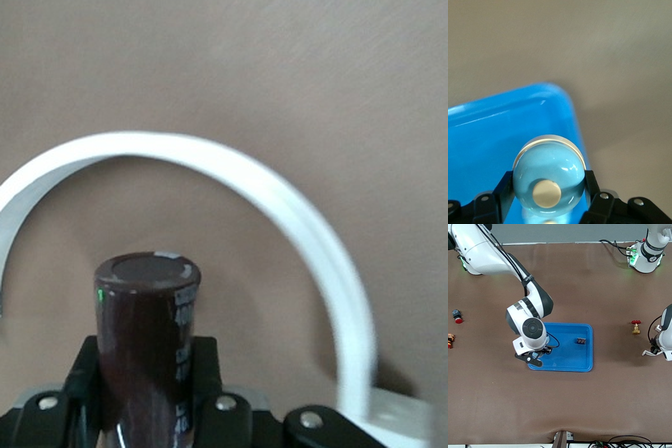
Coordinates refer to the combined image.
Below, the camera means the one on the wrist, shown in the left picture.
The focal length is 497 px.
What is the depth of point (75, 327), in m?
0.21
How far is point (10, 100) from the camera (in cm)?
20.8
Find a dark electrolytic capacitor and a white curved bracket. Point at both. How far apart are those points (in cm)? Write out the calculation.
Dark electrolytic capacitor: at (147, 364), depth ≈ 12.8 cm
White curved bracket: at (150, 144), depth ≈ 16.7 cm
Offset across the image ≈ 6.1 cm
Depth offset = 16.7 - 12.8 = 3.9 cm
Straight-line distance = √(offset across the image² + depth offset²) = √(6.1² + 3.9²) = 7.2 cm
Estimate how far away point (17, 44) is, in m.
0.20
